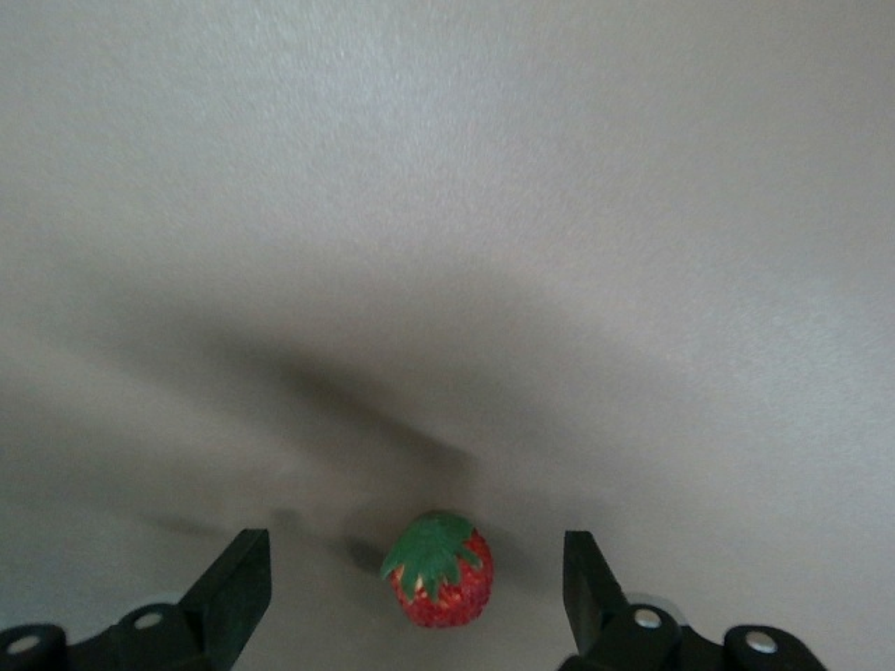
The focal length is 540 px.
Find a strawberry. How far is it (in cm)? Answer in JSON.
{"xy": [439, 566], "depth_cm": 15.2}
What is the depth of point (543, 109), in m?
0.15
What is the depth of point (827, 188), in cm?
16.0
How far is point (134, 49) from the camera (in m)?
0.13
